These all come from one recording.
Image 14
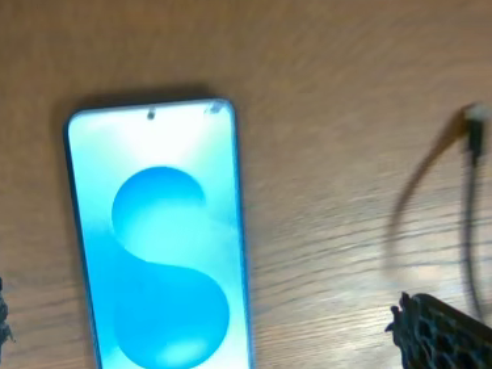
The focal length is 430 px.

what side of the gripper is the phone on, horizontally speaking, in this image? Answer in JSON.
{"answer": "left"}

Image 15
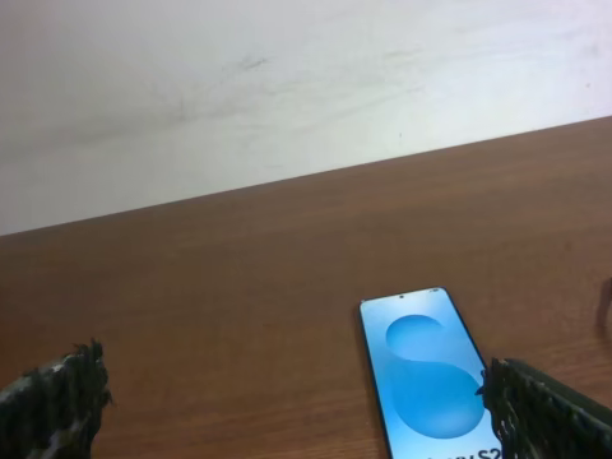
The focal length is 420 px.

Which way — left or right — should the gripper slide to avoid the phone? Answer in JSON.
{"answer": "left"}

